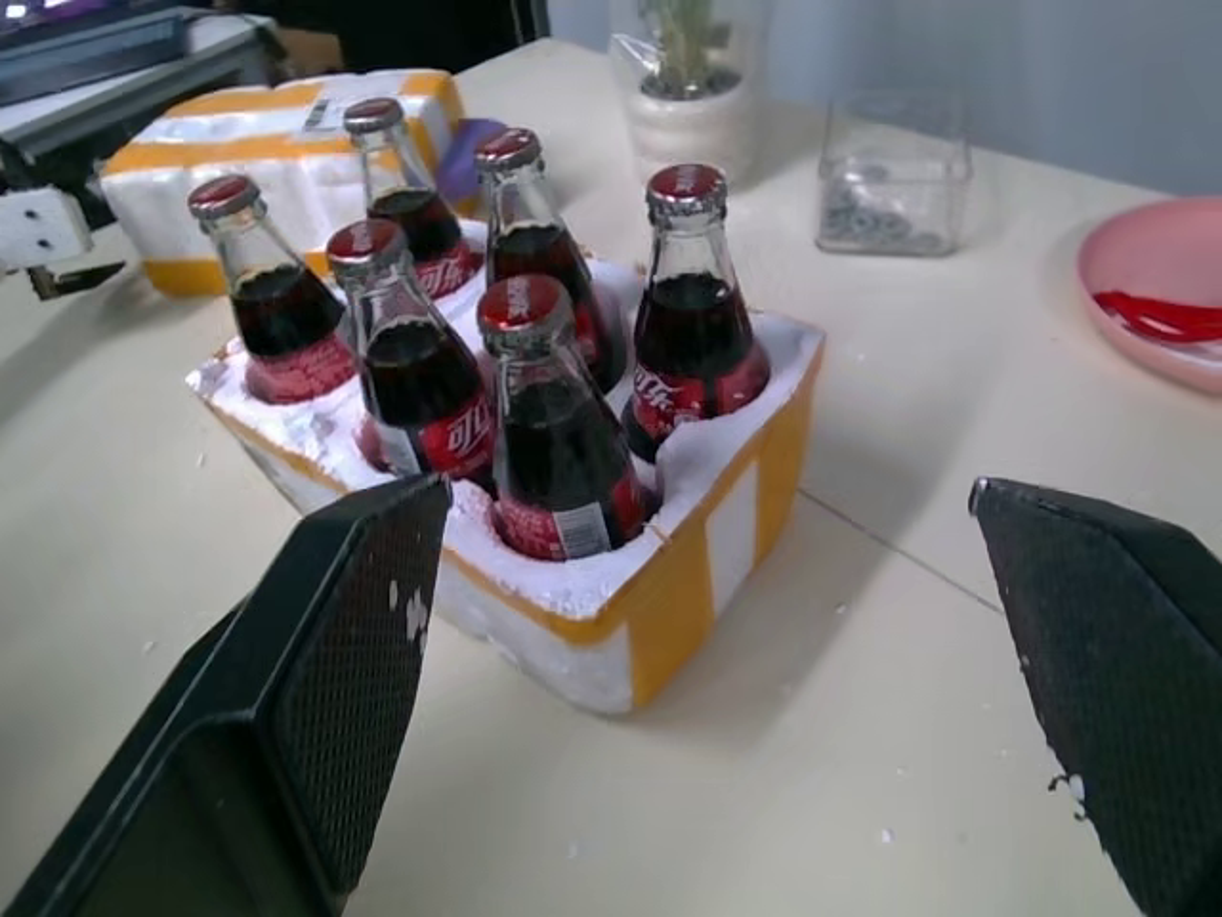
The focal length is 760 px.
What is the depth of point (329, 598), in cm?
6.7
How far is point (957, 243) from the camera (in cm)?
53.9
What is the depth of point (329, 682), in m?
0.066
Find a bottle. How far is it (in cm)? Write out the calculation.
Position in the image: (287, 310)
Opposite edges: (240, 176), (312, 398)
Size in the image = √((312 − 240)² + (398 − 176)²) = 233 px
Physical size ≈ 9.9 cm
Distance = focal length × physical size / size in the image = 760 × 9.9 / 233 = 32.3 cm
